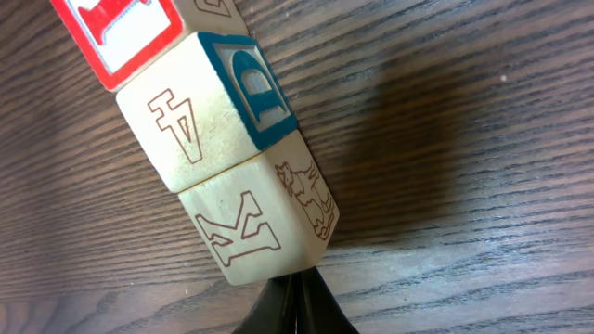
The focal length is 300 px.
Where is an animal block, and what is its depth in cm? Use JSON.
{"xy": [263, 210], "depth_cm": 7.2}
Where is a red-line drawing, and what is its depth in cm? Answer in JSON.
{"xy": [239, 239], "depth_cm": 7.7}
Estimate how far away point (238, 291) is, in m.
0.128
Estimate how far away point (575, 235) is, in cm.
8.0
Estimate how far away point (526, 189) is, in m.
0.081
